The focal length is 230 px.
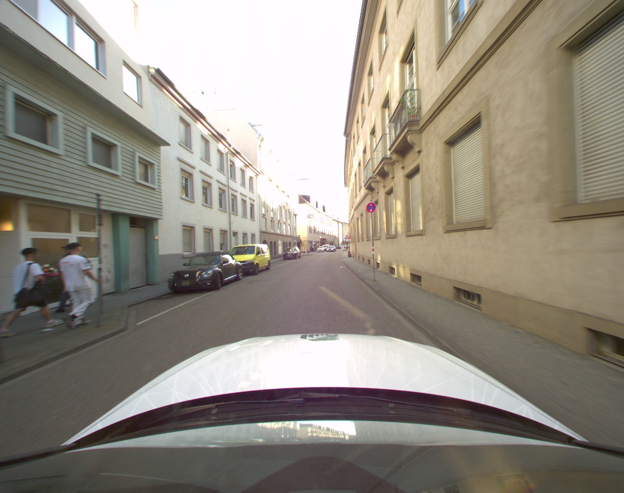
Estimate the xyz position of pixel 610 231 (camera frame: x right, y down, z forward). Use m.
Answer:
(3.26, -0.15, 2.59)

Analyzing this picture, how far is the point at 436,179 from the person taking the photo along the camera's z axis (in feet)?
20.9

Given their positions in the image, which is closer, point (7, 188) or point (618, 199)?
point (618, 199)

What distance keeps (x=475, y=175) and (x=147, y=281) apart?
12.7 meters

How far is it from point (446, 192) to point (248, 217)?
779 inches

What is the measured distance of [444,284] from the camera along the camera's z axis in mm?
6114

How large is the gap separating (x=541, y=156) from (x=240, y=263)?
36.5 ft

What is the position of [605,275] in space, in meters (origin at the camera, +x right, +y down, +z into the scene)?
(3.29, 0.35, 2.66)

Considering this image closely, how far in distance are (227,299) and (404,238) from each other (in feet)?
21.9

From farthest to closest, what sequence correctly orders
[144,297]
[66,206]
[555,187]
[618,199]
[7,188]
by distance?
[144,297] > [66,206] > [7,188] > [555,187] > [618,199]

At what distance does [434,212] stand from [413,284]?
9.11ft

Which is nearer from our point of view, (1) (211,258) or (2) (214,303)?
(2) (214,303)

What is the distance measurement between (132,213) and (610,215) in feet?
40.2

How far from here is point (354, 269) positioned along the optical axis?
46.9ft

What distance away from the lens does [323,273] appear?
13.4 metres

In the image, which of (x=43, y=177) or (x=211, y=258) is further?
(x=211, y=258)

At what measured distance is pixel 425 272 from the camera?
728cm

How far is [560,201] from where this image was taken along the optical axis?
122 inches

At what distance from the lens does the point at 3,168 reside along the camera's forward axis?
535cm

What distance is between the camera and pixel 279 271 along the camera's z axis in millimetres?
15708

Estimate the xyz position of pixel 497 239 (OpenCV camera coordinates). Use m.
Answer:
(3.29, -0.10, 4.23)

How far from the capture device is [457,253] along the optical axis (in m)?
5.53

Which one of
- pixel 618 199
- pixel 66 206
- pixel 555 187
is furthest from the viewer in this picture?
pixel 66 206
